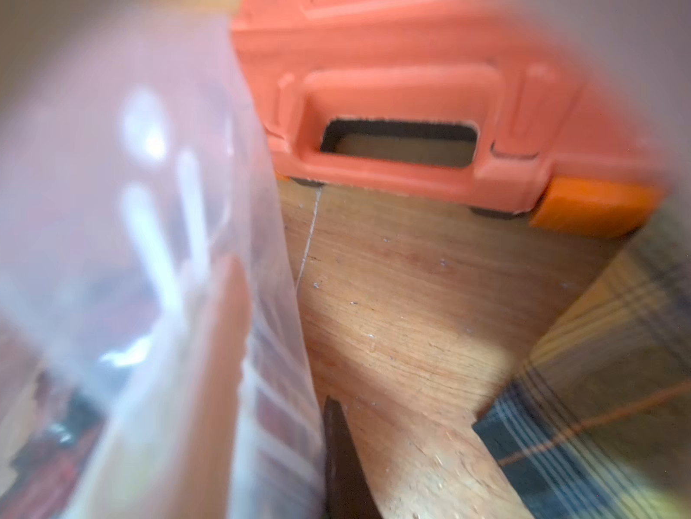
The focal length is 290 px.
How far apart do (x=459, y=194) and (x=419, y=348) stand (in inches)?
3.37

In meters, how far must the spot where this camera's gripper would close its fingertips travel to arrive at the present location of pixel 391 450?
0.099

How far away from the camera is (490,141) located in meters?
0.130

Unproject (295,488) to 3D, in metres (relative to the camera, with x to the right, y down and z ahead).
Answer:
(-0.011, 0.046, 0.063)

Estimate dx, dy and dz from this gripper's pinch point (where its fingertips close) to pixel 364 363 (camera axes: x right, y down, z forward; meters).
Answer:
(0.018, 0.012, 0.092)

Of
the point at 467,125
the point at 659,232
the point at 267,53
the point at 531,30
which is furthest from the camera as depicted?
the point at 267,53

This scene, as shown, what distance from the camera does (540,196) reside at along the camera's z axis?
13.2 cm

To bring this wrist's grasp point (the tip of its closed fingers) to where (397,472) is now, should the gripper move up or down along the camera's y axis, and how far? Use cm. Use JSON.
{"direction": "down", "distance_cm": 6.4}

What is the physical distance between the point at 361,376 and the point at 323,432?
0.356ft

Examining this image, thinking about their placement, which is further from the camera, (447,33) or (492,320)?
(492,320)

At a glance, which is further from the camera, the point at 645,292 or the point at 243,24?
the point at 243,24

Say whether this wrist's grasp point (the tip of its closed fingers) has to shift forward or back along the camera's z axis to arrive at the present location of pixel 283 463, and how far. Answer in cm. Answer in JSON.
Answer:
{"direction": "back", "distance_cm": 2.3}

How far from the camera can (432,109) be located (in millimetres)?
153

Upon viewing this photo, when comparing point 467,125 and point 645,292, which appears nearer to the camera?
point 645,292

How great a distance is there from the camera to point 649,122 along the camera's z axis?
11.2cm

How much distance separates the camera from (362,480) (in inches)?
2.60

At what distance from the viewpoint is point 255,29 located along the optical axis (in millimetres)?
194

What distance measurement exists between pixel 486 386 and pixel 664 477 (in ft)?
0.207

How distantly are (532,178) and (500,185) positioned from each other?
0.012 m

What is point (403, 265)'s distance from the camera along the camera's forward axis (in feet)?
0.625

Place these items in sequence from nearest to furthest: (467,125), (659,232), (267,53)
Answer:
(659,232) < (467,125) < (267,53)

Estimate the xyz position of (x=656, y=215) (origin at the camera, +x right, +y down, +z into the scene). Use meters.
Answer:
(0.105, -0.014, 0.106)

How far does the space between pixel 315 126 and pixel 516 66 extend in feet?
0.352

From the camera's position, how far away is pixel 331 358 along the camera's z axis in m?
0.196

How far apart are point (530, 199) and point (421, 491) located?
151mm

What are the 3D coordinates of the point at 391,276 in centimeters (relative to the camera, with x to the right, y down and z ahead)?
(2.9, 1.0, 19.2)

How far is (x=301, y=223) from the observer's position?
0.736 feet
